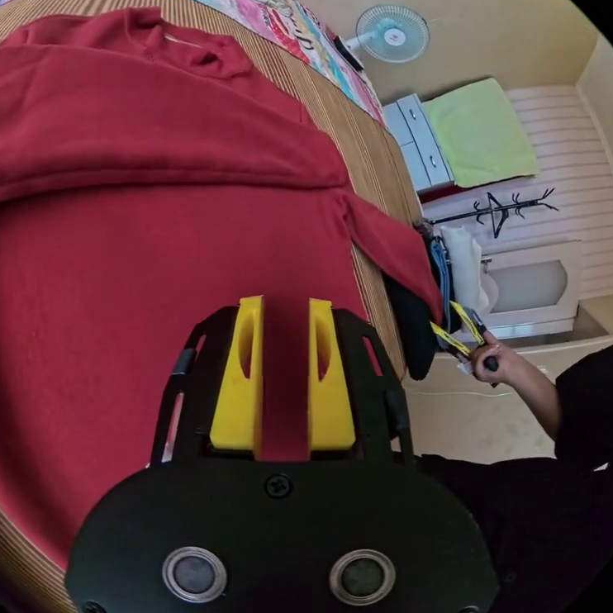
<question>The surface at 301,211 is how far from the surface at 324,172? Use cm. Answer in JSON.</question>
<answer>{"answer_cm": 10.2}</answer>
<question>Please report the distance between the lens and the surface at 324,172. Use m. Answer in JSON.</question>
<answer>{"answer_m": 0.329}</answer>
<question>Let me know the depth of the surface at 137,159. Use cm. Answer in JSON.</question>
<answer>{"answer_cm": 12.5}</answer>
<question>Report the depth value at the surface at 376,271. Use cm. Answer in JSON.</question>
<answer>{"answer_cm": 47.0}</answer>
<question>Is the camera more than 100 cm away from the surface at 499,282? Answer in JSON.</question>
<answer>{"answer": true}</answer>
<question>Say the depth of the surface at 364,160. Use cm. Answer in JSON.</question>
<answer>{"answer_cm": 55.9}</answer>
